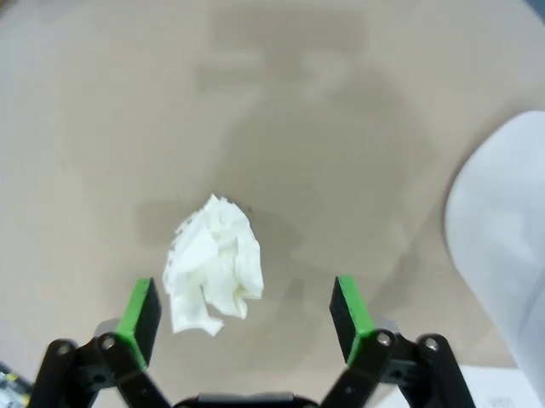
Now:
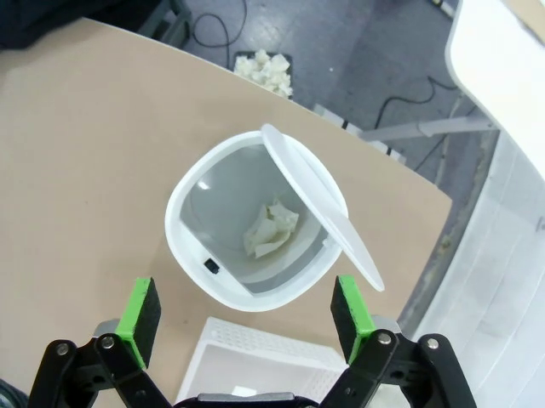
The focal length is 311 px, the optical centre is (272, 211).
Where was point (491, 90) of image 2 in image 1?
out of view
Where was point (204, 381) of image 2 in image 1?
out of view
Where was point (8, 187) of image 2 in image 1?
[66, 178]
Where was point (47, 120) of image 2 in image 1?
[143, 33]
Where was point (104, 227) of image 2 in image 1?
[288, 252]
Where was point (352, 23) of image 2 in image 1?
out of view
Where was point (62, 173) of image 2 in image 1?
[191, 148]
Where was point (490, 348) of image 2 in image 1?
out of view
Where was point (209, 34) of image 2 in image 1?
out of view
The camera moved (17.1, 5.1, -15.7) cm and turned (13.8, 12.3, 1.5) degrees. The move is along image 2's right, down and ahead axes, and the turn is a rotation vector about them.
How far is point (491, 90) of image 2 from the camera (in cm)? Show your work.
In image 1: out of view, so can't triangulate
Depth ≈ 40.6 cm
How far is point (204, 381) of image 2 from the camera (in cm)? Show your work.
In image 1: out of view, so can't triangulate
Depth ≈ 39.3 cm
